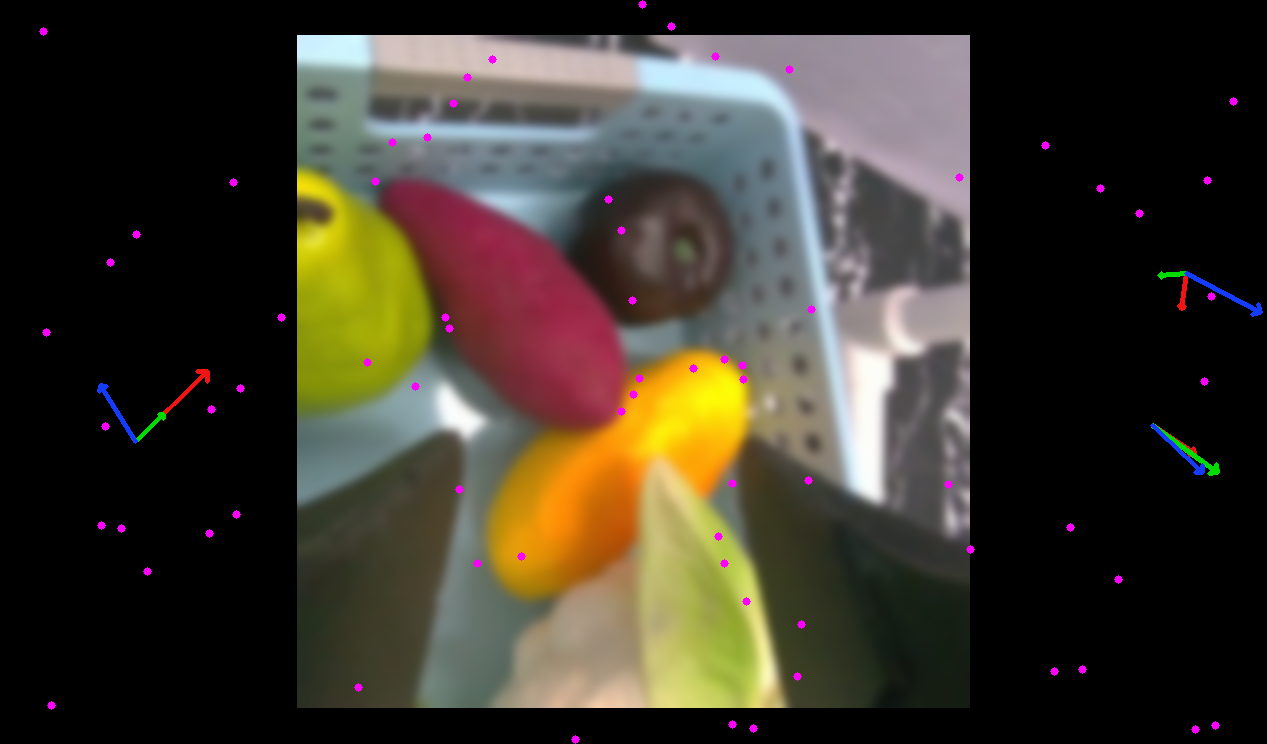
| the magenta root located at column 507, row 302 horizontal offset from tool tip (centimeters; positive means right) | -2.9 |
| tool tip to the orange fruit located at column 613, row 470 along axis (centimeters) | 2.2 |
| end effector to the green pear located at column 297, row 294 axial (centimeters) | 2.8 |
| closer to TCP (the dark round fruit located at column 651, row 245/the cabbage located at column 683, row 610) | cabbage |
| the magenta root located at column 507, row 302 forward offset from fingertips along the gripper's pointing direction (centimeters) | 5.9 |
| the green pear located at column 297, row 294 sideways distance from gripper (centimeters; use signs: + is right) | -7.3 |
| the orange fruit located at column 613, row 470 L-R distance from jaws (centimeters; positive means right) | 0.4 |
